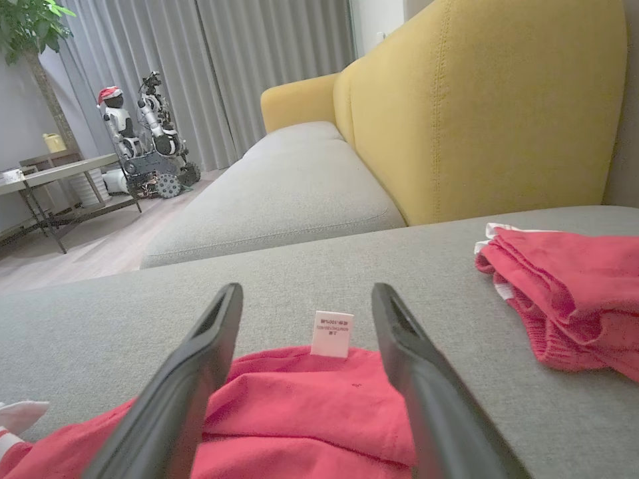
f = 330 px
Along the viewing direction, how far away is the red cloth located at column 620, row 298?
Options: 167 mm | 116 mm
167 mm
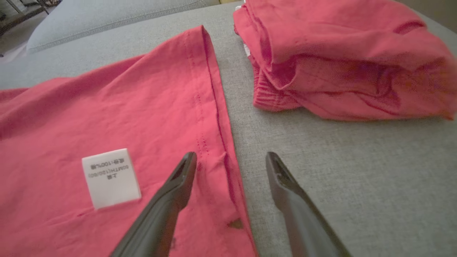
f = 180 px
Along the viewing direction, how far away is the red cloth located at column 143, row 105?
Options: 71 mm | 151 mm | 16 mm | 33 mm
151 mm
